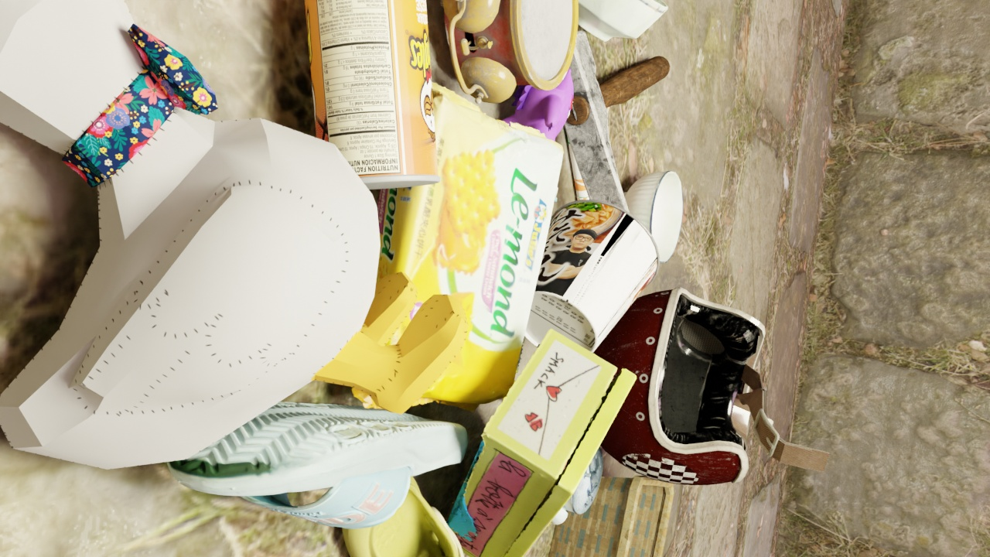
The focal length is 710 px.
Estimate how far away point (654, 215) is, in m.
0.89
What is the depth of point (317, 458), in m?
0.43
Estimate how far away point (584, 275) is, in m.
0.64
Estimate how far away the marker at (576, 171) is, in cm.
79.4
